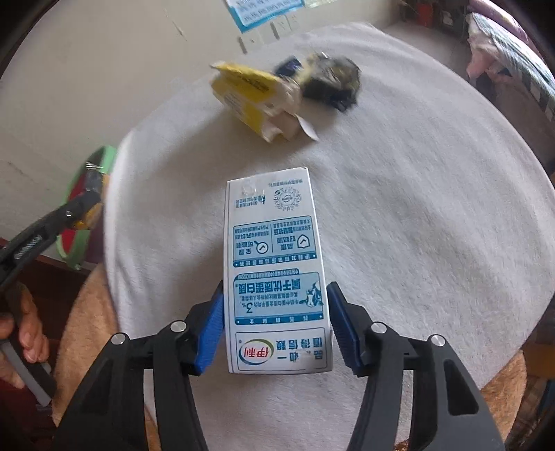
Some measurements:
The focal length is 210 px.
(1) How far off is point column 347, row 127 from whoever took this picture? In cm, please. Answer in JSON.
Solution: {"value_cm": 16.8}
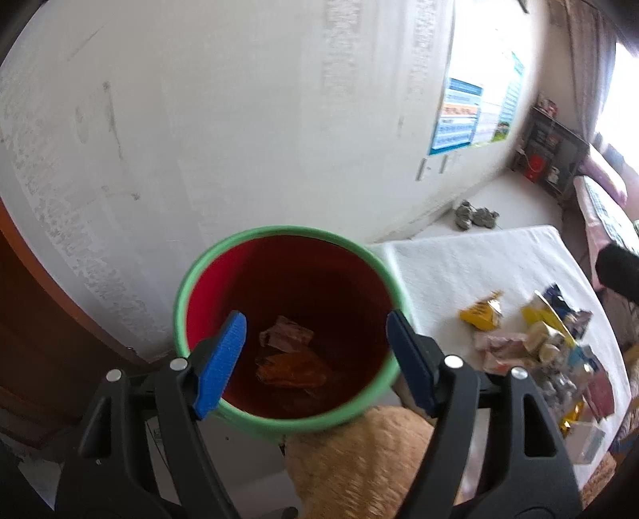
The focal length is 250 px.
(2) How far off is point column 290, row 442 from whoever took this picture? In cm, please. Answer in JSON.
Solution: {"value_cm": 17.2}
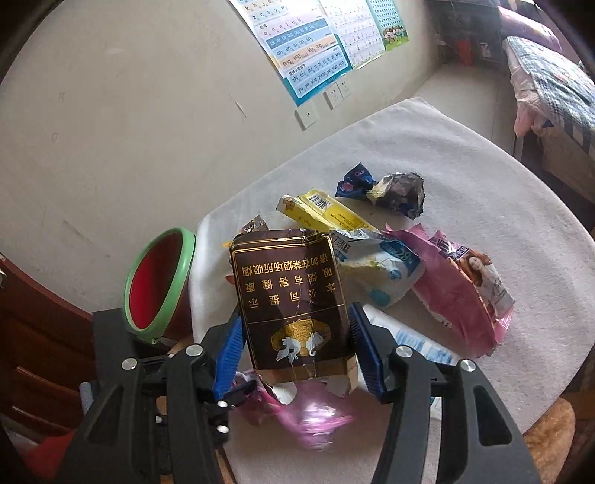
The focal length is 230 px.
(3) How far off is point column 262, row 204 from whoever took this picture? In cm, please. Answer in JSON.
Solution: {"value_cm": 38.3}
